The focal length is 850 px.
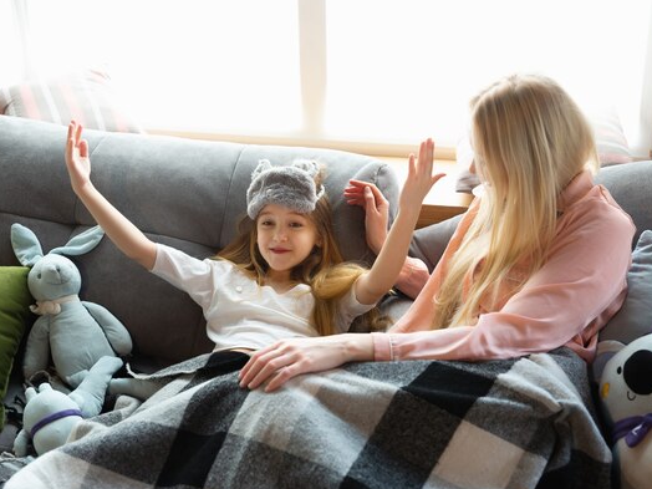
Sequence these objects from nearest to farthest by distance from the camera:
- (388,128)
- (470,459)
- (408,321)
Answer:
(470,459)
(408,321)
(388,128)

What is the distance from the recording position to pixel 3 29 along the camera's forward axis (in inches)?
112

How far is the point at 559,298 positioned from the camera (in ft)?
5.13

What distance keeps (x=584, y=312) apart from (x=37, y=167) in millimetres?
1426

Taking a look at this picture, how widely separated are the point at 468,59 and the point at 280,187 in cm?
91

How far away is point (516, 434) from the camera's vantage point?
4.64 feet

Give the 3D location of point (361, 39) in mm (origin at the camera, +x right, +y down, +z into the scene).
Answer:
(108, -623, 2587)

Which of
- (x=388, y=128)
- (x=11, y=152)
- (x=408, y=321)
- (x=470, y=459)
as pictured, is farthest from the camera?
(x=388, y=128)

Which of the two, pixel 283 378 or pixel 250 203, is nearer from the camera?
pixel 283 378

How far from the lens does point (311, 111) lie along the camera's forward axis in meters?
2.71

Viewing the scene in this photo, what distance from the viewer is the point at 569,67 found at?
2.47m

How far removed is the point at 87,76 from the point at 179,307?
1.00m

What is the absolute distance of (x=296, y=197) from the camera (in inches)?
75.2

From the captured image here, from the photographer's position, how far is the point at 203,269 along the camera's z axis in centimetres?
202

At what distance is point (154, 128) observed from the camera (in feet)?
9.47

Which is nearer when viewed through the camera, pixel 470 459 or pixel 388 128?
pixel 470 459

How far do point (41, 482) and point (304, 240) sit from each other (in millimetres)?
766

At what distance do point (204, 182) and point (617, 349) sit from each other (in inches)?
41.4

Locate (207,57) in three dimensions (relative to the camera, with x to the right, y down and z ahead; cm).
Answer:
(-39, -61, 277)

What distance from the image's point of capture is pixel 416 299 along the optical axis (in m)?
1.90

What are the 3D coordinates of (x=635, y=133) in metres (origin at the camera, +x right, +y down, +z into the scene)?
(0.89, -0.32, 2.46)

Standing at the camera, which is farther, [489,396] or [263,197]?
[263,197]

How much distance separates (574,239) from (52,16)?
2029mm
